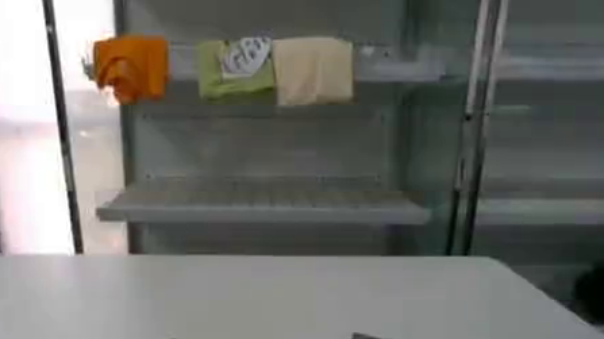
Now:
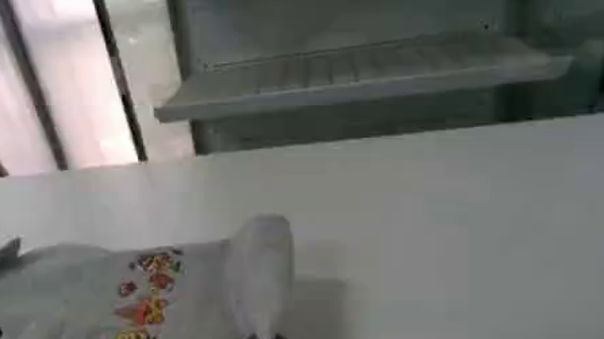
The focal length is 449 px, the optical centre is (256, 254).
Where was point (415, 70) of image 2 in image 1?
[318, 205]
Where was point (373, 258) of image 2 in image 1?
[238, 338]
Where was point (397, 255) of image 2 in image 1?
[254, 338]
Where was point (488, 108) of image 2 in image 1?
[381, 240]
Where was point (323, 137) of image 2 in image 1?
[245, 248]
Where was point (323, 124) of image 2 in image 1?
[246, 238]
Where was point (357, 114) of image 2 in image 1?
[275, 232]
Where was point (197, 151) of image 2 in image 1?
[131, 249]
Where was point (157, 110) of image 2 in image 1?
[98, 209]
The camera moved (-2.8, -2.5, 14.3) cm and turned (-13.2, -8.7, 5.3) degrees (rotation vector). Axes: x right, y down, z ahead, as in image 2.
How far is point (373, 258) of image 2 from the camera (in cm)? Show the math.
Same point in image 1: (238, 338)
Lens distortion: small
With the camera's turn undone = (238, 338) rotated by (13.2, 8.7, -5.3) degrees = (309, 232)
Disparity in x = 309 − 373 = -64 px
Pixels from centre = 309 − 256 = 53 px
Depth = (focal length × move right − pixels from centre × move ahead) / disparity = (449 × (-2.8) − 53 × 14.3) / (-64) = (-1257.2 − 757.9) / (-64) = -2015.1 / (-64) = 31.5 cm
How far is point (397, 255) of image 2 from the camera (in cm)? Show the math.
Same point in image 1: (254, 338)
Lens distortion: small
With the camera's turn undone = (254, 338) rotated by (13.2, 8.7, -5.3) degrees = (325, 231)
Disparity in x = 325 − 397 = -72 px
Pixels from centre = 325 − 256 = 69 px
Depth = (focal length × move right − pixels from centre × move ahead) / disparity = (449 × (-2.8) − 69 × 14.3) / (-72) = (-1257.2 − 986.7) / (-72) = -2243.9 / (-72) = 31.2 cm
